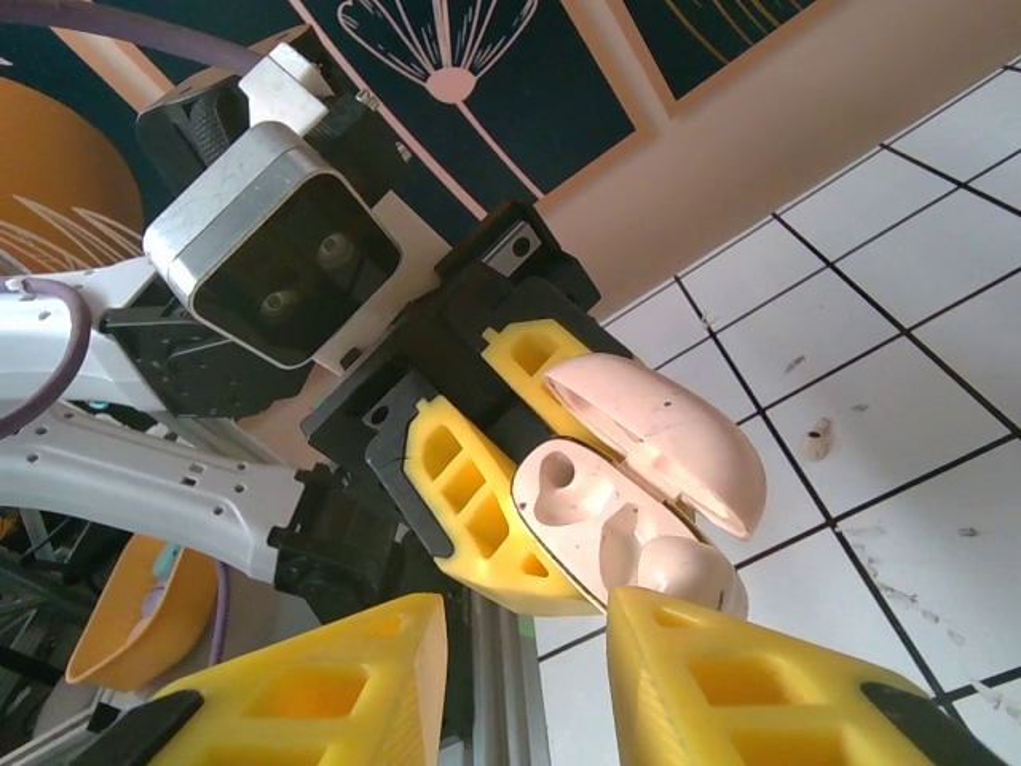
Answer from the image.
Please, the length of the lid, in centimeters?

4.8 cm.

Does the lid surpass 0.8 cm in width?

Yes.

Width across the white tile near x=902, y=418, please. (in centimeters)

9.4 cm.

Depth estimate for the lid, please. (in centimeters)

11.3 cm.

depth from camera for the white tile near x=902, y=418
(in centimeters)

36.1 cm.

